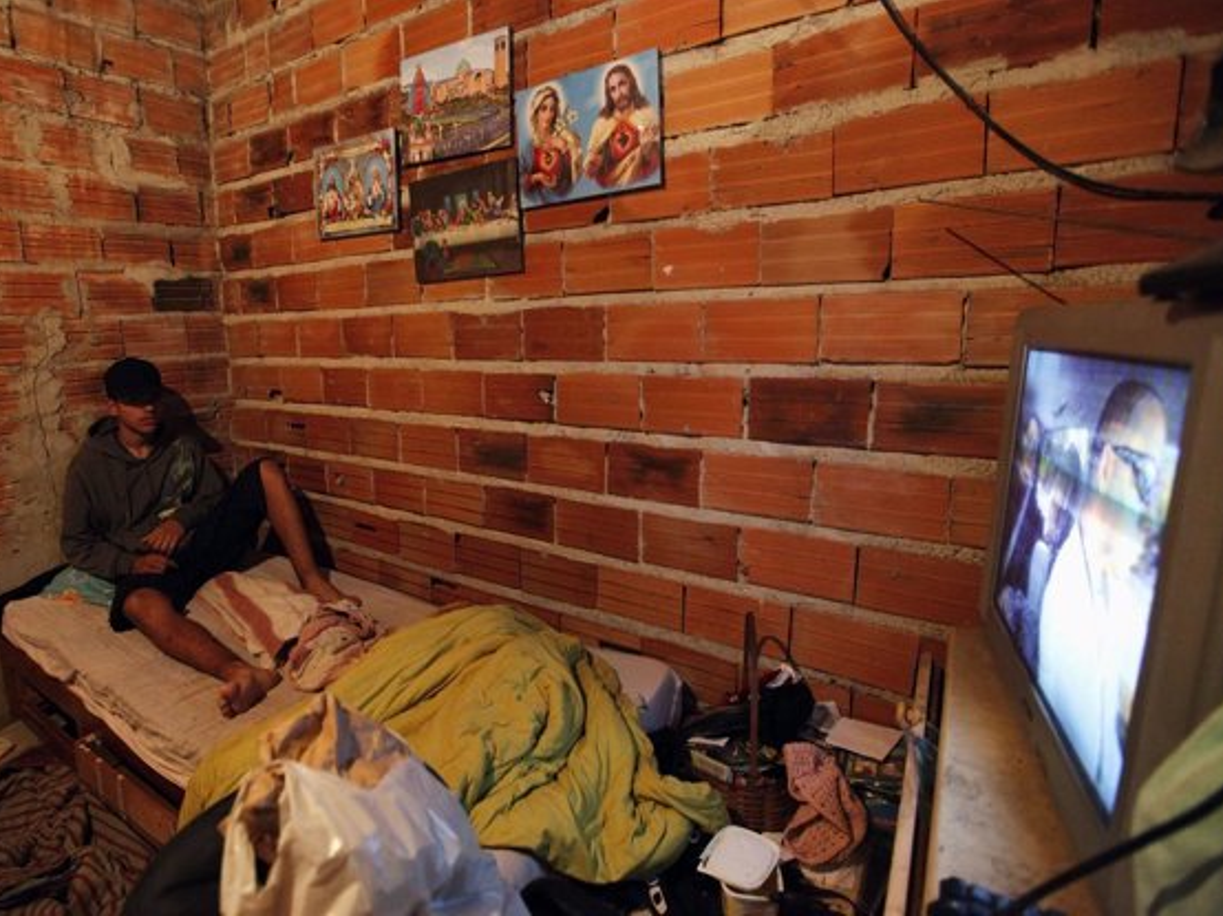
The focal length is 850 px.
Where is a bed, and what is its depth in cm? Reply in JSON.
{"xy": [391, 685], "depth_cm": 154.4}
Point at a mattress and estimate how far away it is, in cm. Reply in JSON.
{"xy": [188, 698], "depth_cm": 173.7}
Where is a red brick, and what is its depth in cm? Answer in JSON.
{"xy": [1089, 118], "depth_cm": 123.2}
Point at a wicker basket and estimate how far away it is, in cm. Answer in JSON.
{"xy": [758, 782], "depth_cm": 139.8}
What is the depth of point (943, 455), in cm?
140.2
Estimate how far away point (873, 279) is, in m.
1.426
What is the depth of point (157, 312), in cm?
250.9
